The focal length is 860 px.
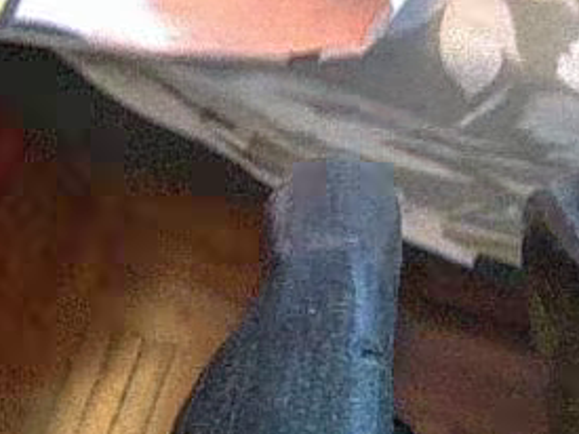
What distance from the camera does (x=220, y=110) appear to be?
0.41 m

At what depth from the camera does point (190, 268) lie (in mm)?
727

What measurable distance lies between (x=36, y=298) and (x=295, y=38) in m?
0.50

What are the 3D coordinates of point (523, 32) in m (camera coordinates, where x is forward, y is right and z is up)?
(0.308, 0.087, 0.069)

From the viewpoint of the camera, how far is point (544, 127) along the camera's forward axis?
0.34 meters

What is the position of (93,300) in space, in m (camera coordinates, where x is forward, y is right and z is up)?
(0.722, -0.155, -0.066)

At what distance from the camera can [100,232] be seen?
0.73m

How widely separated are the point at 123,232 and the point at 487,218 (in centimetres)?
37.8

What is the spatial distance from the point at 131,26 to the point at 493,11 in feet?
0.42

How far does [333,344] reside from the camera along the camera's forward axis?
66mm

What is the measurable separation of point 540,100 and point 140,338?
1.541ft

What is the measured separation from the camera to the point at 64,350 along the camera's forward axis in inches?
28.14

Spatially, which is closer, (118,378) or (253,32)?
(253,32)

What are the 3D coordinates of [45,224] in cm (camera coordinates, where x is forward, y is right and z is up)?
(72.9, -19.6, -0.5)

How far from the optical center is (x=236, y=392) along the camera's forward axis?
0.214 feet

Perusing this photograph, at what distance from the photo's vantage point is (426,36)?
315mm

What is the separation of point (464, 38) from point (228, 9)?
3.60 inches

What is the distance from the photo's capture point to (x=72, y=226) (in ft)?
2.40
